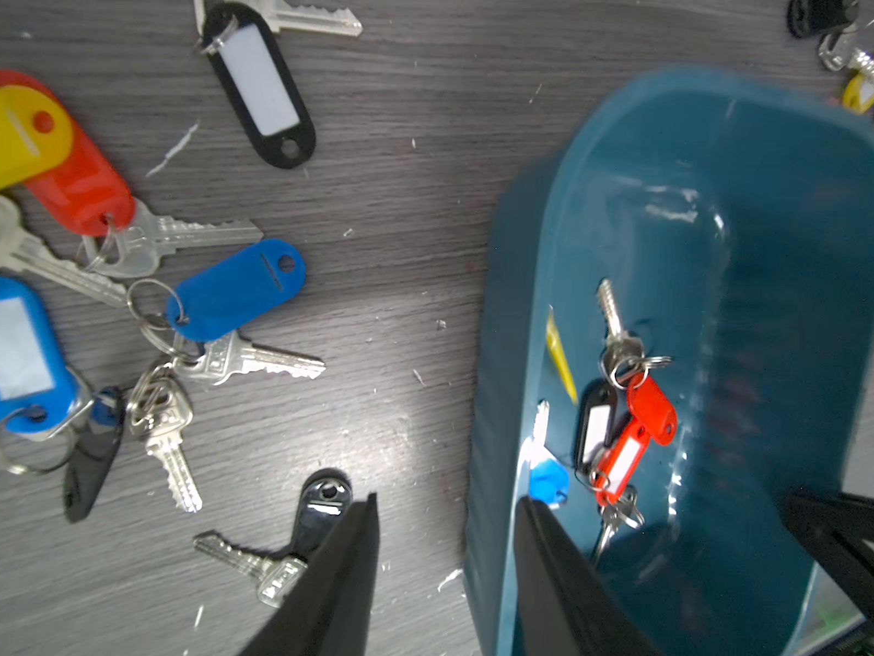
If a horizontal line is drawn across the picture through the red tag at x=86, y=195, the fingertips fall below it.
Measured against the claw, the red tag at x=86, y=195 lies left.
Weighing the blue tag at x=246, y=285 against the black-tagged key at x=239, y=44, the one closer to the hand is the blue tag.
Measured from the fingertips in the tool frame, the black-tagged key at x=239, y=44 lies 6.6 cm left, 10.9 cm up and 8.5 cm forward.
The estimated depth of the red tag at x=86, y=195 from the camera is 11.4 cm.
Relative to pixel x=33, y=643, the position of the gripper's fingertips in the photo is higher.
